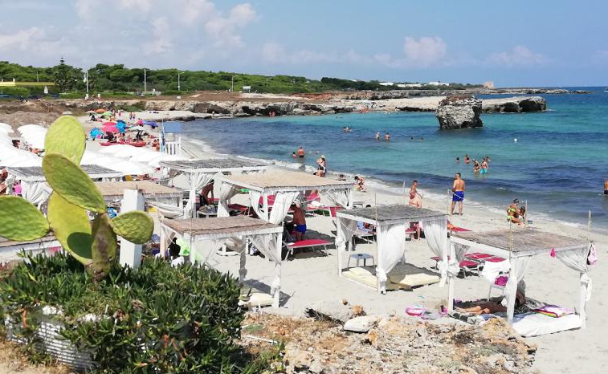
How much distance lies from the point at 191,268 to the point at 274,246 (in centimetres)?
546

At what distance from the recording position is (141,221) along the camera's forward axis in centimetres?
604

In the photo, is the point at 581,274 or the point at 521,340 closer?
the point at 521,340

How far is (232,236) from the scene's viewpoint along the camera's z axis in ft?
36.3

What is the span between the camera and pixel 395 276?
13.7 metres

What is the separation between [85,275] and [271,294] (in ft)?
19.7

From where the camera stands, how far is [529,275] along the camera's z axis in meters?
14.3

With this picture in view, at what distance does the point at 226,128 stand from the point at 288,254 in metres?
50.6

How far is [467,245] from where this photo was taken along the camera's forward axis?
11.4 m

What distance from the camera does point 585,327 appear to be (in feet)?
36.4

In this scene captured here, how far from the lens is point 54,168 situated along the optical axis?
18.7ft

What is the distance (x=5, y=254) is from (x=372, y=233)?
8.54m

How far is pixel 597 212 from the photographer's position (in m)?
24.2

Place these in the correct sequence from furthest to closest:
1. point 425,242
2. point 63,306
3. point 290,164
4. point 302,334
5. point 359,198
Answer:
point 290,164 → point 359,198 → point 425,242 → point 302,334 → point 63,306

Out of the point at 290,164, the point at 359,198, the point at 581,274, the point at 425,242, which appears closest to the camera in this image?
the point at 581,274

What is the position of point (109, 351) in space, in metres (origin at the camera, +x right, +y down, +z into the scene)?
(-1.60, 1.36, 5.32)

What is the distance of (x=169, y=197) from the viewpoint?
1660 centimetres

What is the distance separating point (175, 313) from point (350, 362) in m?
2.54

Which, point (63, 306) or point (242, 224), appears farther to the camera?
point (242, 224)

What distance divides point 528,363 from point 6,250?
9028 mm

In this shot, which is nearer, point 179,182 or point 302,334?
point 302,334

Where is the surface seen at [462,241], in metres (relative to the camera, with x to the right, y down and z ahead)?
(2.75, 0.96, 11.50)

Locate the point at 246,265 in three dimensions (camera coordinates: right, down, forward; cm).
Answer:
(-127, 175, 1452)
